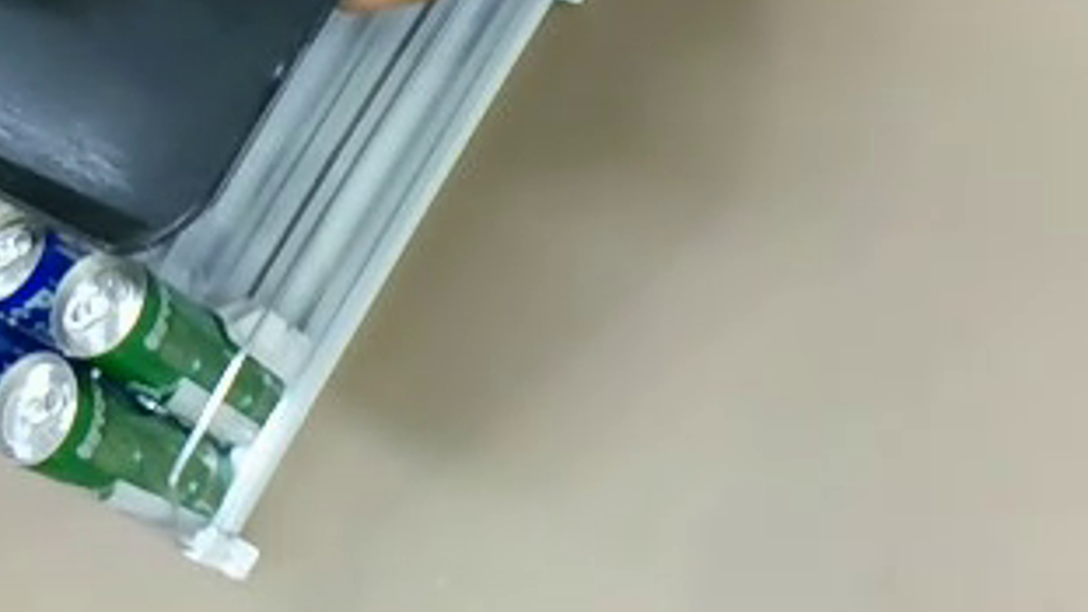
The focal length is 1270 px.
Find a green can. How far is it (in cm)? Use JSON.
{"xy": [68, 421], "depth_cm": 52.6}
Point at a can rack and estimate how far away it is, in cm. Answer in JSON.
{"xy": [316, 211], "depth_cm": 69.2}
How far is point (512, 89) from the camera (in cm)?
68.5
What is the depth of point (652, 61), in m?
0.663
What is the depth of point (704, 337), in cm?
59.6
